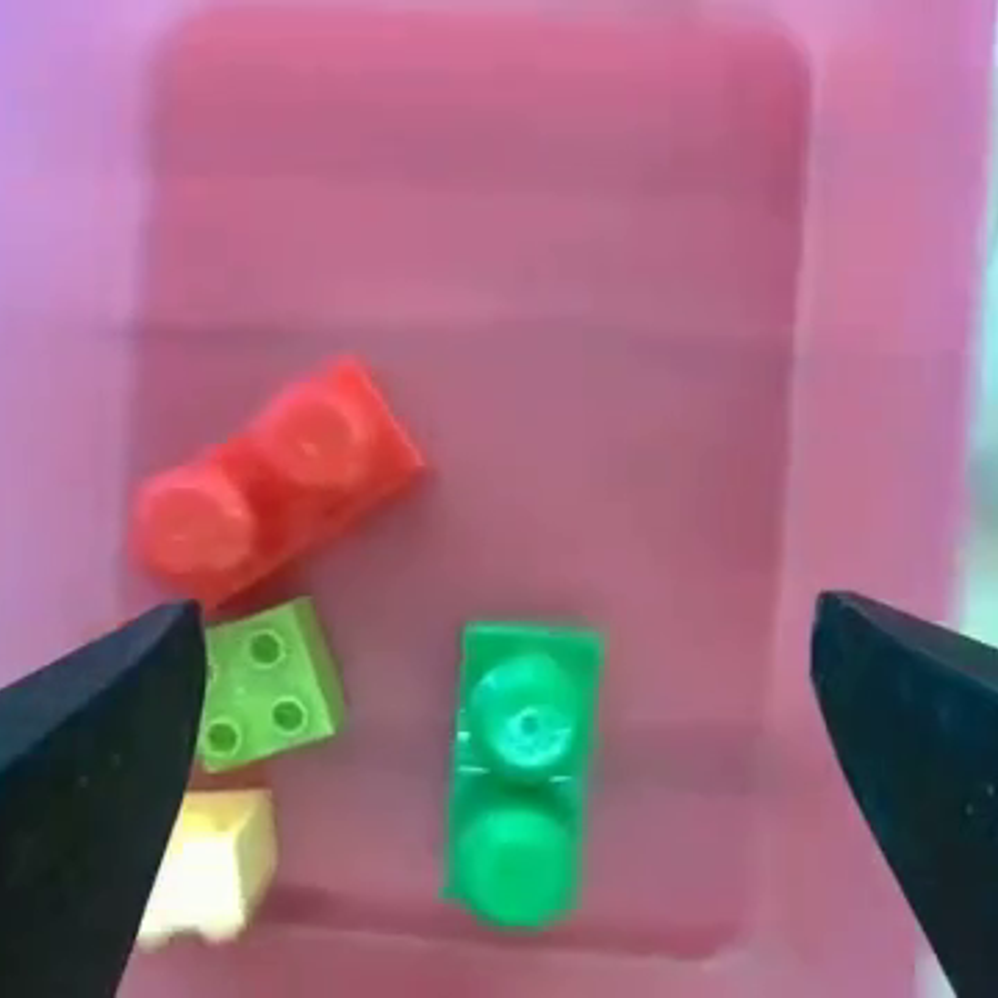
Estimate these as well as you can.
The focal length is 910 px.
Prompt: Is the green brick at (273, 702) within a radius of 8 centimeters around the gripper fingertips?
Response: No.

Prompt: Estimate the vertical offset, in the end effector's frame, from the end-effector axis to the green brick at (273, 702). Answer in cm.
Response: It's 6.1 centimeters down.

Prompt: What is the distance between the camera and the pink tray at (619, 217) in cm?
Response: It's roughly 22.5 centimeters from the lens.

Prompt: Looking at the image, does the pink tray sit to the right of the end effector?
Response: Yes.

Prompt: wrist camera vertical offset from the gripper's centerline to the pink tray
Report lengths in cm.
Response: Target offset 4.2 centimeters up.

